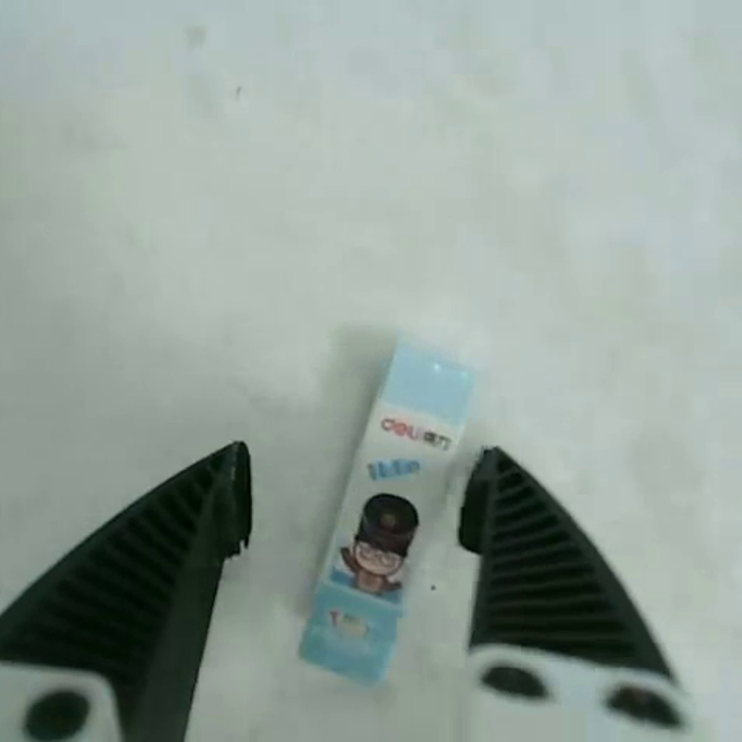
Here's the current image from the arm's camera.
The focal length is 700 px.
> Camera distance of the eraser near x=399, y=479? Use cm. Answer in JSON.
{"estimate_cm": 14.6}
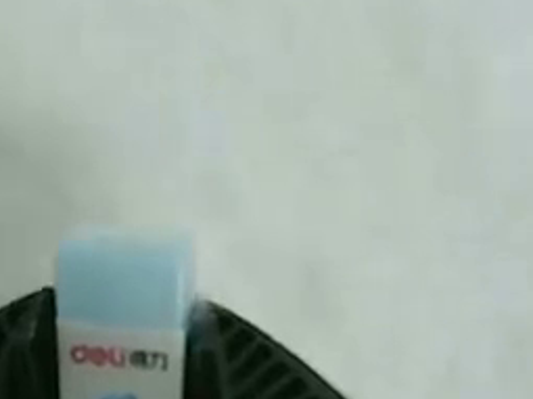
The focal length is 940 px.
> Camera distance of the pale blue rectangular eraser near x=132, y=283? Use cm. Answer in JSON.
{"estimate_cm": 12.9}
